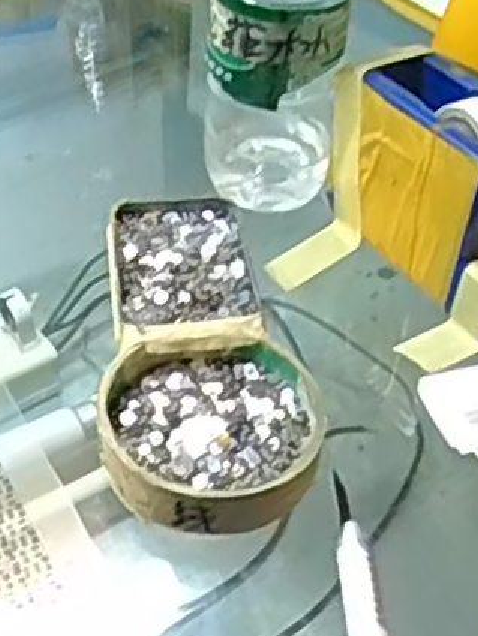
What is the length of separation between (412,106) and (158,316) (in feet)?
0.46

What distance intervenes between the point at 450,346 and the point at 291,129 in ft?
0.49

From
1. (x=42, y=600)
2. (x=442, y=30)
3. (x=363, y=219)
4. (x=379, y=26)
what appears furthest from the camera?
(x=379, y=26)

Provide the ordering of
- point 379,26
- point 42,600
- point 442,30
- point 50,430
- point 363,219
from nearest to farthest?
point 42,600 → point 50,430 → point 363,219 → point 442,30 → point 379,26

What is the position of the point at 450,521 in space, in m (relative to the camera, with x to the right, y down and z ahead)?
(0.119, 0.114, 0.559)

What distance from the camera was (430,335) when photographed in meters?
0.42

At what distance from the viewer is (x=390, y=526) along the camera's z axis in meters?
0.56

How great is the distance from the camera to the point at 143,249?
1.420 ft

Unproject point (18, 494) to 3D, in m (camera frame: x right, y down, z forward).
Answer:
(-0.079, 0.063, 0.350)

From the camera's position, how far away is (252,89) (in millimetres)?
427

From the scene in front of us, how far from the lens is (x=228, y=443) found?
0.36 meters

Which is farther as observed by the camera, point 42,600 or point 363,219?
point 363,219

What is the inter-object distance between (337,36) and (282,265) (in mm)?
109

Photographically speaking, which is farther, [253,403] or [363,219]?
[363,219]

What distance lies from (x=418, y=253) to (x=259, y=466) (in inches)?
5.19

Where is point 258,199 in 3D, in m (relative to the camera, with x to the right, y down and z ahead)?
(0.010, -0.061, 0.490)

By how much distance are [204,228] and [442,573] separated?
0.787 ft

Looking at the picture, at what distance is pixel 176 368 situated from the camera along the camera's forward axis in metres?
0.39

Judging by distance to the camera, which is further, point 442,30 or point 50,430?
point 442,30

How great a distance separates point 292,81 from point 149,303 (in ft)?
0.38

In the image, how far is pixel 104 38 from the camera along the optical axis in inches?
31.79

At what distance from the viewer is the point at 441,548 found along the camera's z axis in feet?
1.80

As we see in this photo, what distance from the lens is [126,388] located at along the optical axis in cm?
37.4
